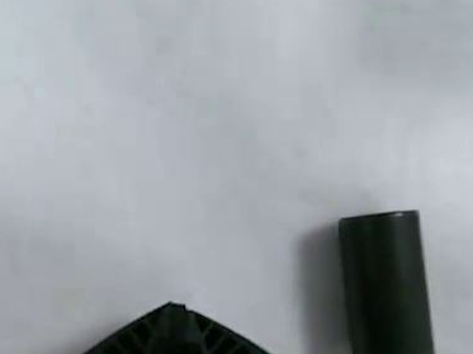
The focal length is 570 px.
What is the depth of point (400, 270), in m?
0.126
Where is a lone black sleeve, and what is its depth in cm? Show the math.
Position in the image: (387, 291)
Opposite edges: (343, 297), (426, 287)
Size in the image = √((426 − 343)² + (297 − 287)²) = 84 px
Physical size ≈ 1.8 cm
Distance from the camera = focal length × physical size ÷ size in the image = 570 × 1.8 ÷ 84 = 12.2 cm
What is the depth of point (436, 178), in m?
0.143
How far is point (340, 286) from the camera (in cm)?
14.1
